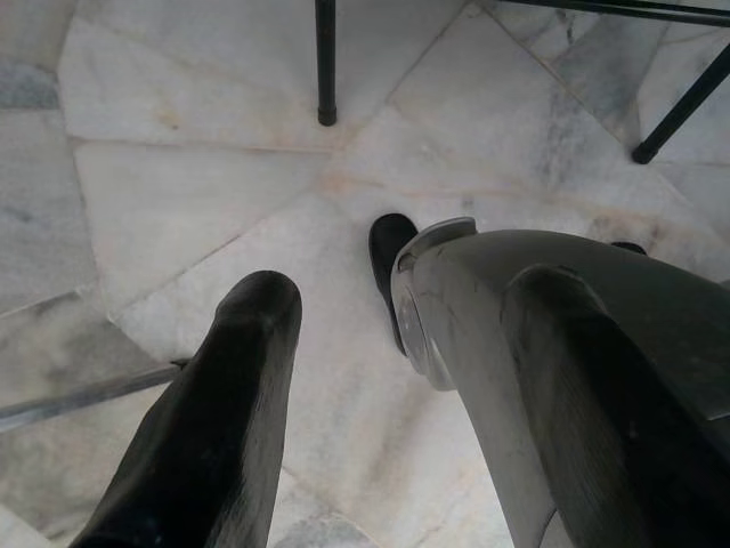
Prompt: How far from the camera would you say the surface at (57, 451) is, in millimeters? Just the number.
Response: 602

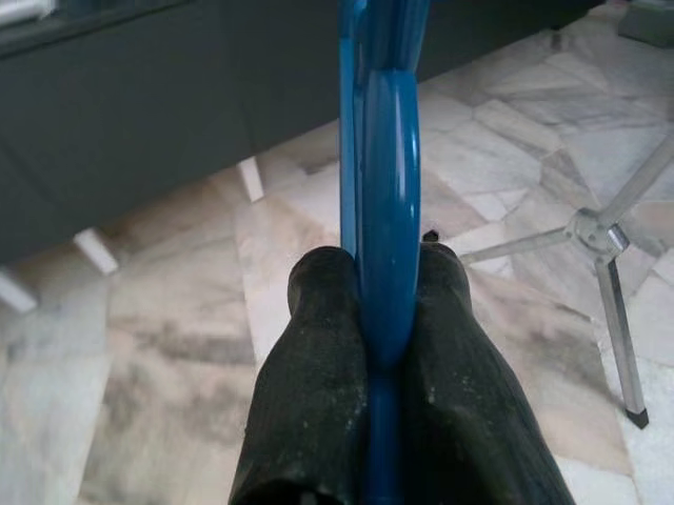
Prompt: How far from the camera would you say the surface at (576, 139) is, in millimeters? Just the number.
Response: 1151

